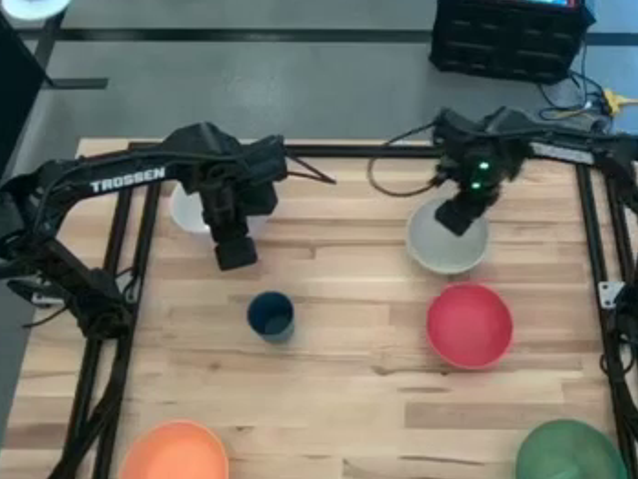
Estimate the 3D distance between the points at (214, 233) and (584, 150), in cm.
56.3
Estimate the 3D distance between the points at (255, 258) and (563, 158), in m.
0.47
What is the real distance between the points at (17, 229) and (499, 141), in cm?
63.1
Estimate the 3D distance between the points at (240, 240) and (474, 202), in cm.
40.1
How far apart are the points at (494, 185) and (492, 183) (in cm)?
0.9
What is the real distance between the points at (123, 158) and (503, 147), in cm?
51.0
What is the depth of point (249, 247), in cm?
89.1
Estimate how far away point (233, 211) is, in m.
0.88
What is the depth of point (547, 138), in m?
0.80
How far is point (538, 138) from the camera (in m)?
0.81
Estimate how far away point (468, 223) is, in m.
0.98
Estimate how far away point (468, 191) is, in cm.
99.3
